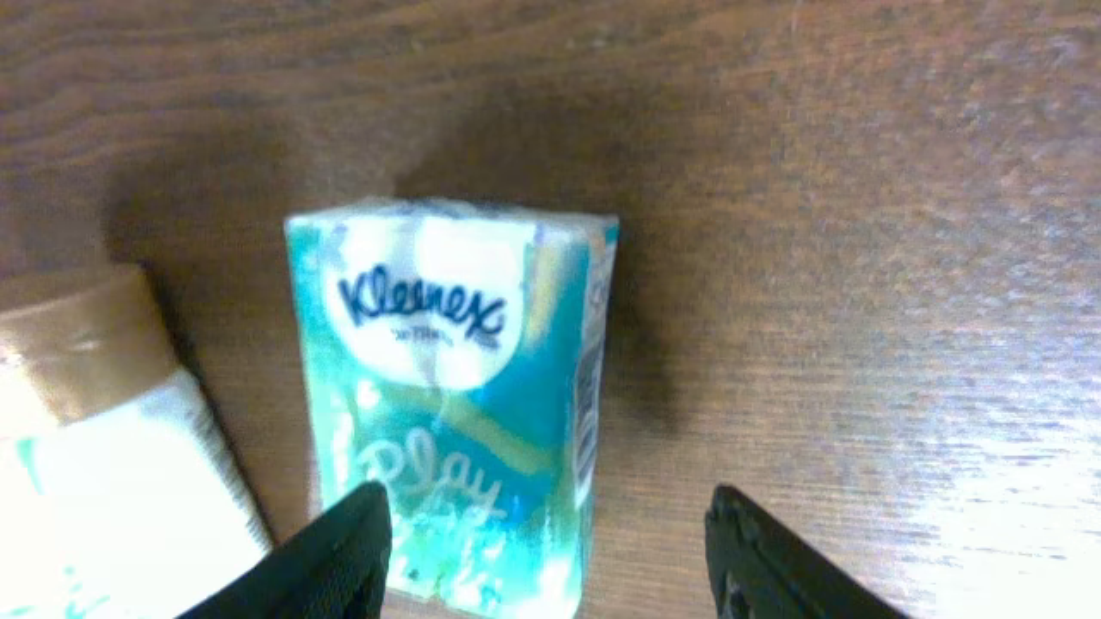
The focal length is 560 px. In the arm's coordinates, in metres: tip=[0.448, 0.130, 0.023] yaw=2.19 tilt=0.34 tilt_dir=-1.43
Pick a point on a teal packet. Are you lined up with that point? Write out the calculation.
Teal packet: pixel (453, 289)
Spot straight below the gripper: (544, 512)
Offset right in the image ≈ -0.014 m
Offset up in the image ≈ 0.038 m
Image right, in the arm's axes = (cos(yaw), sin(yaw)) = (cos(2.19), sin(2.19)) = (-0.580, 0.814)
Image up, in the arm's axes = (-sin(yaw), cos(yaw)) = (-0.814, -0.580)
Move = offset right × image right + offset up × image up = -0.014 × (-0.580, 0.814) + 0.038 × (-0.814, -0.580) = (-0.023, -0.033) m
New position = tip + move = (0.448, 0.130) + (-0.023, -0.033) = (0.425, 0.097) m
Distance to move = √((-0.023)² + (-0.033)²) = 0.040 m
Lined up (within 0.02 m)? 0.040 ≥ 0.02, so no
